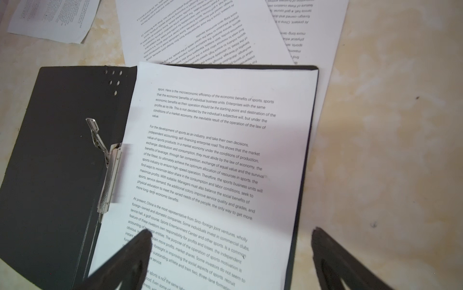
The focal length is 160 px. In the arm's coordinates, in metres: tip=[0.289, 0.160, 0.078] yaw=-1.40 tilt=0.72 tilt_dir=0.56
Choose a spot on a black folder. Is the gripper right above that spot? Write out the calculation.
Black folder: pixel (53, 179)
Going straight down, the gripper lands at: (249, 215)
Gap right in the image ≈ -0.304 m
Gap up in the image ≈ 0.032 m
Image right, in the arm's axes = (cos(yaw), sin(yaw)) = (cos(-1.40), sin(-1.40)) = (0.170, -0.985)
Image up, in the arm's axes = (-sin(yaw), cos(yaw)) = (0.985, 0.170)
Move = gap right × image right + gap up × image up = -0.304 × (0.170, -0.985) + 0.032 × (0.985, 0.170) = (-0.020, 0.305) m
Target = tip + move = (0.289, 0.160) + (-0.020, 0.305) = (0.269, 0.465) m
Length of the move = √((-0.020)² + 0.305²) = 0.306 m
Lined up (within 0.02 m)? 0.306 ≥ 0.02, so no
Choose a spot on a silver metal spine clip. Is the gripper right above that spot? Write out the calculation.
Silver metal spine clip: pixel (113, 154)
Going straight down, the gripper lands at: (249, 215)
Gap right in the image ≈ -0.161 m
Gap up in the image ≈ 0.059 m
Image right, in the arm's axes = (cos(yaw), sin(yaw)) = (cos(-1.40), sin(-1.40)) = (0.170, -0.985)
Image up, in the arm's axes = (-sin(yaw), cos(yaw)) = (0.985, 0.170)
Move = gap right × image right + gap up × image up = -0.161 × (0.170, -0.985) + 0.059 × (0.985, 0.170) = (0.031, 0.169) m
Target = tip + move = (0.289, 0.160) + (0.031, 0.169) = (0.320, 0.329) m
Length of the move = √(0.031² + 0.169²) = 0.172 m
Lined up (within 0.02 m)? 0.172 ≥ 0.02, so no
